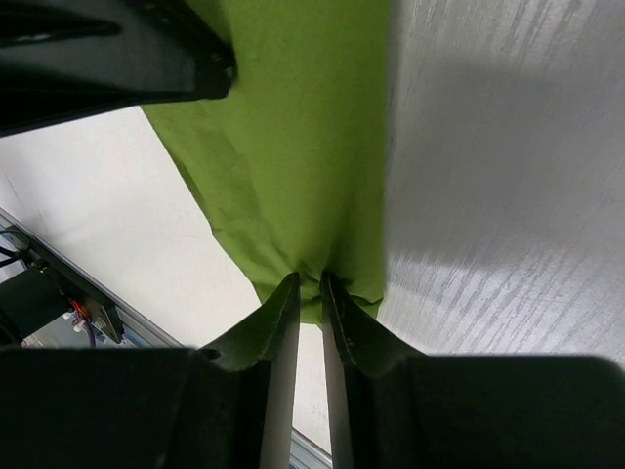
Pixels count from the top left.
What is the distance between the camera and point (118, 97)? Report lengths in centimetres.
Around 10.7 centimeters.
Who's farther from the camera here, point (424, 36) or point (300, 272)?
That would be point (300, 272).
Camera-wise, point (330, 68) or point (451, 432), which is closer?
Point (451, 432) is closer.
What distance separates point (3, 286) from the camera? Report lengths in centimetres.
Looks like 38.3 centimeters.
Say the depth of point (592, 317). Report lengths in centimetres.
The camera is 11.1 centimeters from point (592, 317).
